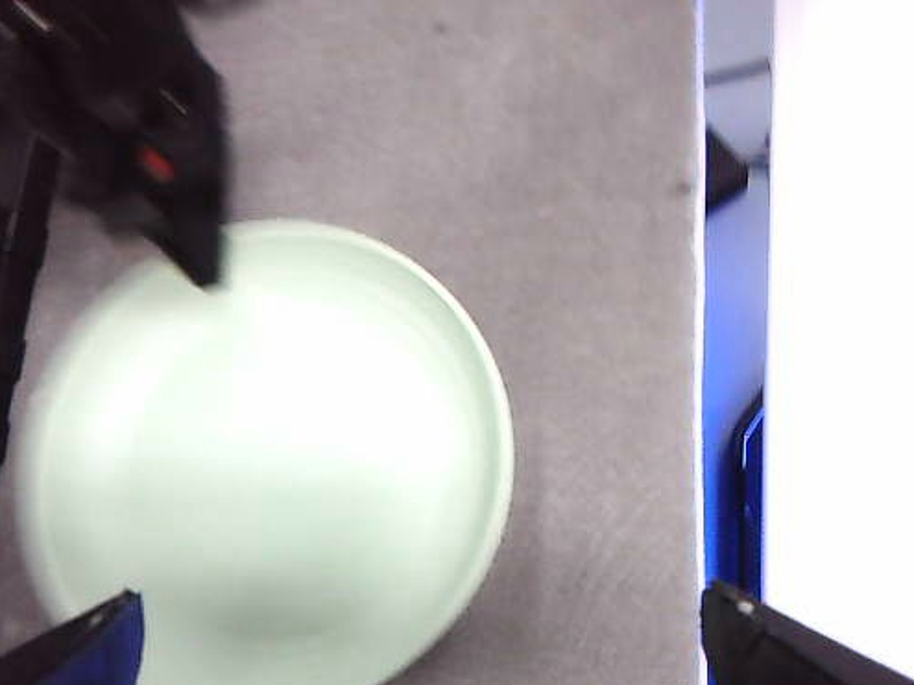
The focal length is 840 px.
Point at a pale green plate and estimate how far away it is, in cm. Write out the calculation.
Position in the image: (272, 453)
Edge pixels: (100, 302), (436, 638)
Size in the image = √((436 - 100)² + (638 - 302)²) = 475 px
True size ≈ 20.3 cm
Depth = focal length × true size / size in the image = 840 × 20.3 / 475 = 35.9 cm
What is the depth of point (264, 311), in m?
0.372
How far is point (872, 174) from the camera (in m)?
0.353
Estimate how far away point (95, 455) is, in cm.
36.7
